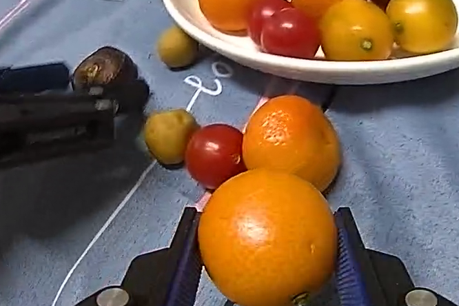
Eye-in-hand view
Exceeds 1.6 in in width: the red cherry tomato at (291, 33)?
No.
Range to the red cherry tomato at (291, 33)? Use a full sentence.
The z-distance from the camera to the red cherry tomato at (291, 33) is 8 in.
